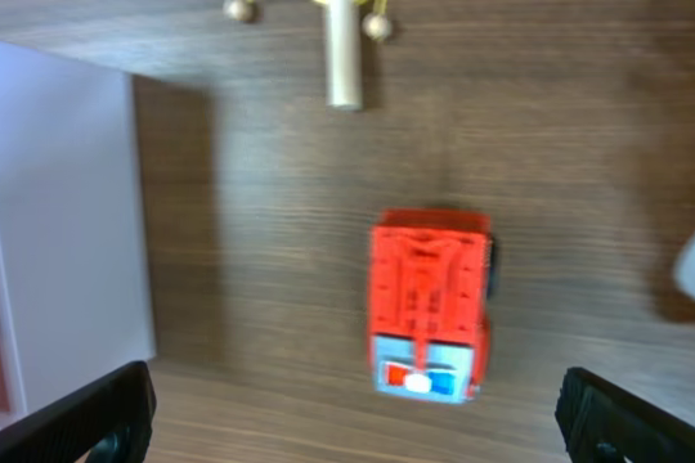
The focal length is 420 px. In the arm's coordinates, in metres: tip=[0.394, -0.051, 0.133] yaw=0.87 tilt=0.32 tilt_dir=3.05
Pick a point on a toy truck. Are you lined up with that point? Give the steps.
Toy truck: pixel (434, 252)
Where the gripper would land: (399, 285)
Error right in the image ≈ 0.013 m
Error up in the image ≈ 0.014 m
Image right, in the arm's axes = (cos(yaw), sin(yaw)) = (cos(0.87), sin(0.87)) = (0.645, 0.764)
Image up, in the arm's axes = (-sin(yaw), cos(yaw)) = (-0.764, 0.645)
Move = error right * image right + error up * image up = 0.013 * (0.645, 0.764) + 0.014 * (-0.764, 0.645) = (-0.002, 0.019) m
Target = tip + move = (0.394, -0.051) + (-0.002, 0.019) = (0.392, -0.032) m
Distance to move = sqrt((-0.002)^2 + 0.019^2) = 0.019 m
Lined up (within 0.02 m)? 0.019 < 0.02, so yes
